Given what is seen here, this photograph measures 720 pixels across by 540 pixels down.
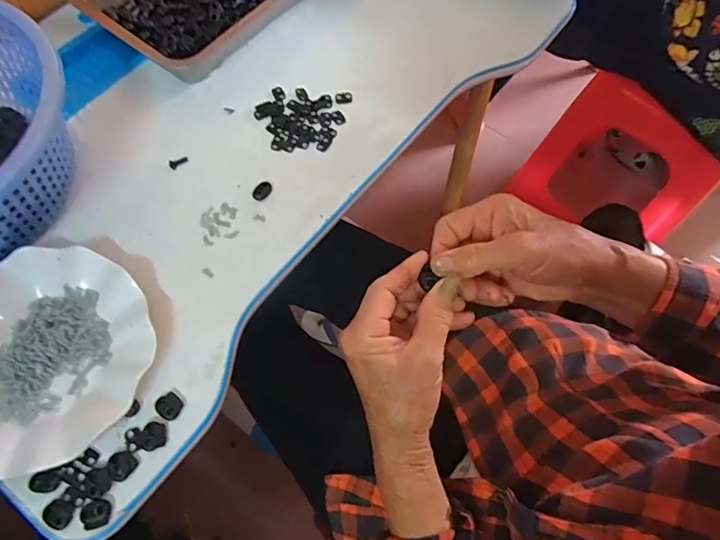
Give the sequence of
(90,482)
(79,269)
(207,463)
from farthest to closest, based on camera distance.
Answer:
1. (207,463)
2. (79,269)
3. (90,482)

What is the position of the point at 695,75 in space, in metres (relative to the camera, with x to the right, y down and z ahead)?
(0.475, -0.276, 0.707)

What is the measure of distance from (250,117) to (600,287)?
0.37 meters

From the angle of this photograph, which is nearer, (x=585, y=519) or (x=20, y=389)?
(x=585, y=519)

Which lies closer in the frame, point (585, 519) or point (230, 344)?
point (585, 519)

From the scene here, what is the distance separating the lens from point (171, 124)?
0.50 meters

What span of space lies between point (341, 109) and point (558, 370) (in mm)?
342

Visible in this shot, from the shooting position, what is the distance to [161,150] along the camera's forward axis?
1.572ft

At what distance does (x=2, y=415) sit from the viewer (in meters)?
0.35

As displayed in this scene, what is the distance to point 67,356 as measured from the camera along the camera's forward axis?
1.209ft

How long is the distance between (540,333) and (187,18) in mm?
492

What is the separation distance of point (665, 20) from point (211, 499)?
1.14 meters

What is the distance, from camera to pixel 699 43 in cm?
68.3

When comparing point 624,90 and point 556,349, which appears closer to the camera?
point 556,349

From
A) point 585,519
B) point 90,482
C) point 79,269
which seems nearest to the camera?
point 585,519

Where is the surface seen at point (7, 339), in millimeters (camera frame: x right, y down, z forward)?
(-305, 60, 386)

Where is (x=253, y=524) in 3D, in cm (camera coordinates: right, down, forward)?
(-22.5, 53.5, 95.2)

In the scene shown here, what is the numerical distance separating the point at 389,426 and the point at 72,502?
242 millimetres

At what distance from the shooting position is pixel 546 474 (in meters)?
0.35

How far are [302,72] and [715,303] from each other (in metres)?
0.44

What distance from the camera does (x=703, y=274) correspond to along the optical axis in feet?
1.16

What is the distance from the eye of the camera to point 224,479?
97.9cm

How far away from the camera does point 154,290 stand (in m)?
0.41
